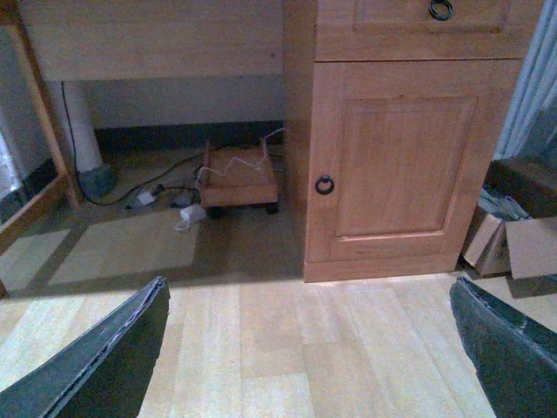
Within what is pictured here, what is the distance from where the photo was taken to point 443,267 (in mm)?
904

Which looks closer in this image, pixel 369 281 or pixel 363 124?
pixel 363 124

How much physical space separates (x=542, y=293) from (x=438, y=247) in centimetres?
27.6

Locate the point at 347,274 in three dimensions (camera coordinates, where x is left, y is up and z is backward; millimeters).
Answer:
(-176, -157, -884)

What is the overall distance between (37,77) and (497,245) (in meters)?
1.327

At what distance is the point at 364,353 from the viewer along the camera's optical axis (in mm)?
715

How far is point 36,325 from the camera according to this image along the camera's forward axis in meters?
0.797

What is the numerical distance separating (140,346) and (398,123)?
2.343 ft

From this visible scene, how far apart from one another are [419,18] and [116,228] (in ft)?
3.448

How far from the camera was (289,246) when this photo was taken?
104.8cm

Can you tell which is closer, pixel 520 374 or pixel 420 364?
pixel 520 374

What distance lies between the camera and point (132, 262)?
1.008 meters

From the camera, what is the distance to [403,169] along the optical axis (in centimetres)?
75.8

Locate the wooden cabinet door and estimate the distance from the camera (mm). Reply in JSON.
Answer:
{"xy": [397, 156], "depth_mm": 742}

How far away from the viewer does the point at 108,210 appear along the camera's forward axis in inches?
49.54

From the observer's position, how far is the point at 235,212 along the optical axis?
48.33 inches

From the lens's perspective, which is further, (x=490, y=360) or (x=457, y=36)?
(x=457, y=36)

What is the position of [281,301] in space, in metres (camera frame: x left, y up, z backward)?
(-0.007, -0.217, -0.851)
